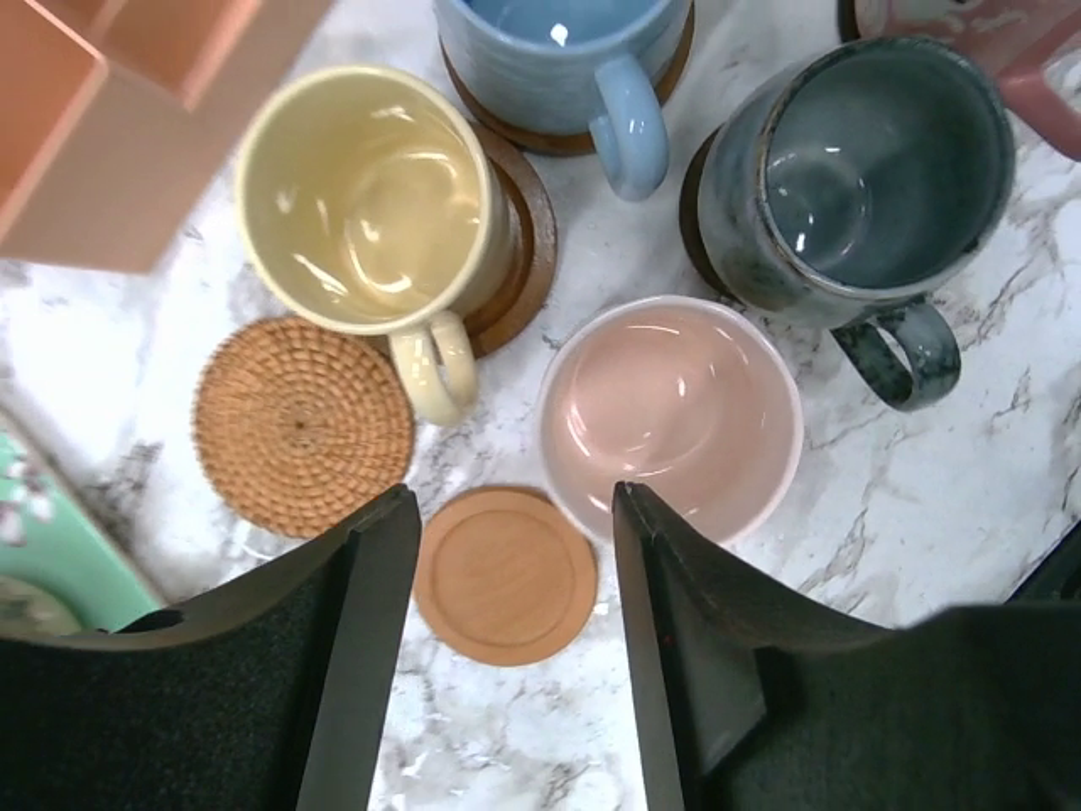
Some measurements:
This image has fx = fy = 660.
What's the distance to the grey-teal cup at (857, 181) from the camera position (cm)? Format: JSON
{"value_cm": 27.8}
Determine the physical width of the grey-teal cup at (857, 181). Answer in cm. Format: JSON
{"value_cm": 9.5}
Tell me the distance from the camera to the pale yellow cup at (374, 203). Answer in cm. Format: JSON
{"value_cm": 28.9}
